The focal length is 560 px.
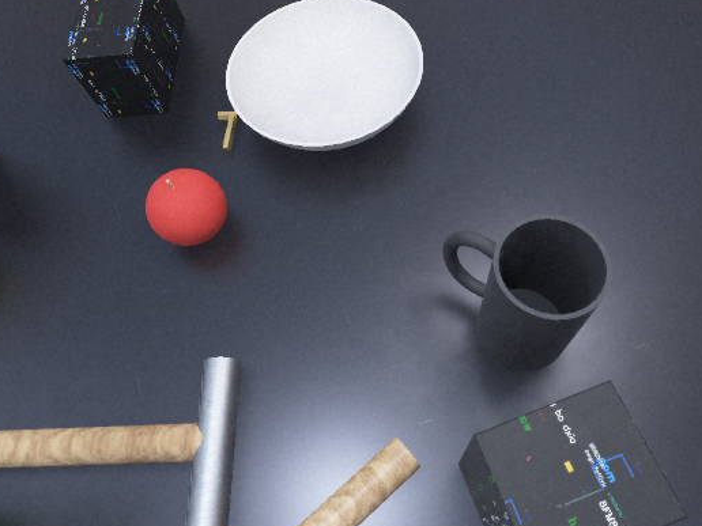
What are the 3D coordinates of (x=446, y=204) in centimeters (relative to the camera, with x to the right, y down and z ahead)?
(8.0, -4.9, 46.7)

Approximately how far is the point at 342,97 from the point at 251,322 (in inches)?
8.96

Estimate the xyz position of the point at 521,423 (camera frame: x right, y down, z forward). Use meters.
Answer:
(0.079, 0.074, 0.262)

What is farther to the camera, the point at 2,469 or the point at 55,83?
the point at 55,83

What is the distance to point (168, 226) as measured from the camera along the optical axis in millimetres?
436

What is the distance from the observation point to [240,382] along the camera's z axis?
1.360 feet

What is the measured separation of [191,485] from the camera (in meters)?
0.377

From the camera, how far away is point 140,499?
398 mm

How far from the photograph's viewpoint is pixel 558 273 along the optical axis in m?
0.379

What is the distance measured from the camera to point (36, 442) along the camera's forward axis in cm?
39.7

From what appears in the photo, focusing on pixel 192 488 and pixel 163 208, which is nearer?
pixel 192 488

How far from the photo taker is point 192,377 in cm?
43.0

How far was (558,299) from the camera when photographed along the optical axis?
40.3 cm

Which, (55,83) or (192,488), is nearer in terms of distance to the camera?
(192,488)

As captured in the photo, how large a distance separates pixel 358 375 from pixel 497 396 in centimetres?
10.0

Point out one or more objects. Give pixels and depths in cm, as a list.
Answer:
- box (127, 37): 48.3 cm
- hex key (229, 128): 51.8 cm
- mug (539, 277): 39.9 cm

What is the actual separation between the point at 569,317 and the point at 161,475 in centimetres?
29.4

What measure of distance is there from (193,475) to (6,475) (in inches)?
5.83
